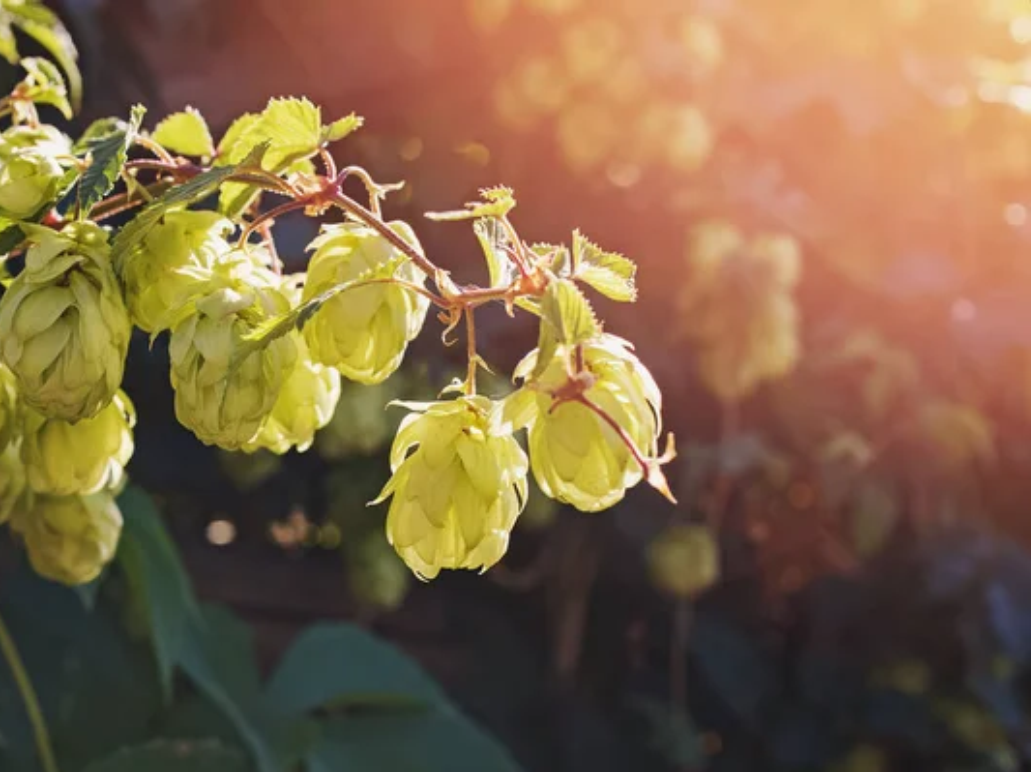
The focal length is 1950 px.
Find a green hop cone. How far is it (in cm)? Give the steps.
Pixel: (66, 324)
Endpoints: (64, 227), (68, 420)
Size in pixels = √((68 − 64)² + (420 − 227)²) = 193 px
True size ≈ 3.9 cm
Distance from the camera = focal length × true size / size in pixels = 1950 × 3.9 / 193 = 39.4 cm
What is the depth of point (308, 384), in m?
0.435
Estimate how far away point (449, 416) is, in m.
0.410
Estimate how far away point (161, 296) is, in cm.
41.0
